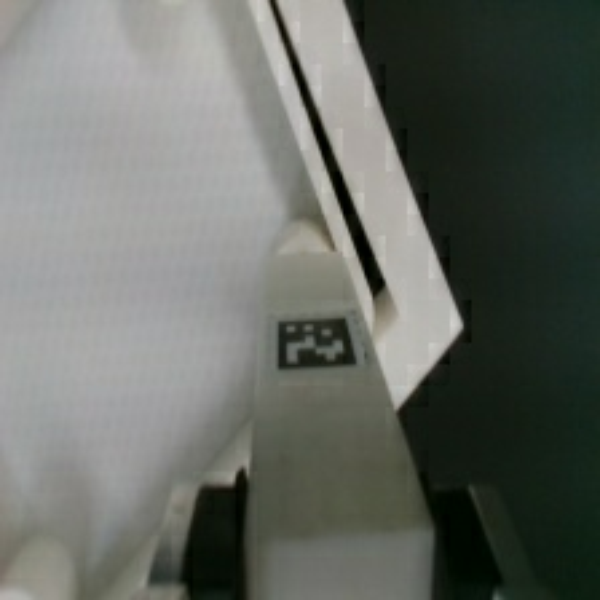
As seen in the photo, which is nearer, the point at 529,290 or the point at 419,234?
the point at 419,234

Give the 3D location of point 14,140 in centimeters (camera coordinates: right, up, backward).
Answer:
(-13.2, 4.0, -19.3)

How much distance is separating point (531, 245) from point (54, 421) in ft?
0.79

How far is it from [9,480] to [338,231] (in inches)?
7.23

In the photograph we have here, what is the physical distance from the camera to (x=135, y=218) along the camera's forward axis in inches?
7.85

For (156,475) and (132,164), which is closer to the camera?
(132,164)

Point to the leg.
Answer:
(333, 429)

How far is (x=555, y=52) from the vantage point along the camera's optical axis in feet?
0.63

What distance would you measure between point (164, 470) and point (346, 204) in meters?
0.12

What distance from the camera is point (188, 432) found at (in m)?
0.21

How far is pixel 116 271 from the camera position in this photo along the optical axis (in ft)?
0.67

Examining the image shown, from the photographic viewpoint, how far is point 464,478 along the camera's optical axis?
221mm

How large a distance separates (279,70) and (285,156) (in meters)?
0.03

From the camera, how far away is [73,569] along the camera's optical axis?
221 millimetres

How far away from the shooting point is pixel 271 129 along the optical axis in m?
0.19

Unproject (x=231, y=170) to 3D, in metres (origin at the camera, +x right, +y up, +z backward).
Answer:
(-0.034, 0.033, -0.197)

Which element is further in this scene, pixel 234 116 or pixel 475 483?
pixel 475 483

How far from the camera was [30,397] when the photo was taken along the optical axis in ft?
0.69
